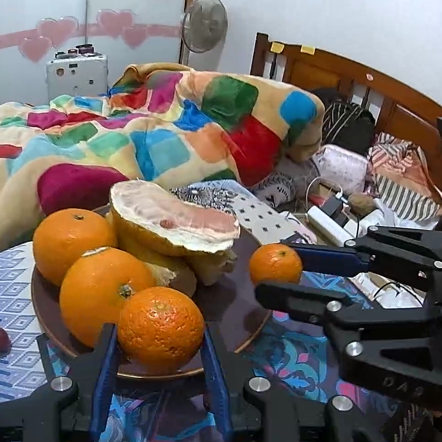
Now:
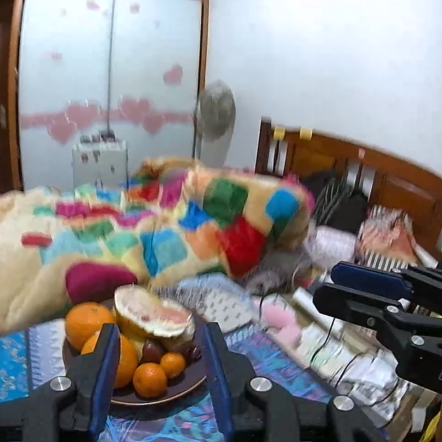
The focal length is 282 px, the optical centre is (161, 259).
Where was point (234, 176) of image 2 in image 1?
[238, 76]
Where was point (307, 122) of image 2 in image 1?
[307, 41]
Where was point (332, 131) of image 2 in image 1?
[336, 50]
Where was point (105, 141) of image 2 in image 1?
[83, 54]
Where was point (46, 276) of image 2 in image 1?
[14, 187]
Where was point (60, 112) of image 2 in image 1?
[33, 30]
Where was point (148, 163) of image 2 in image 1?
[133, 67]
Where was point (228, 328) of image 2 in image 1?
[272, 241]
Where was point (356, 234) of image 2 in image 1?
[365, 156]
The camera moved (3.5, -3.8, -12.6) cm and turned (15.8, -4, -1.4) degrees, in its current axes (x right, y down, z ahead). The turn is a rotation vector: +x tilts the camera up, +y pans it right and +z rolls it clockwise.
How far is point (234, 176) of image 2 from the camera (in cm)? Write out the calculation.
Match in image 1: (238, 76)
Lens distortion: too large to triangulate
Estimated depth ~ 82.0 cm
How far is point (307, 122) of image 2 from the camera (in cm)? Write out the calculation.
Match in image 1: (307, 41)
Lens distortion: too large to triangulate
Estimated depth ~ 130.2 cm
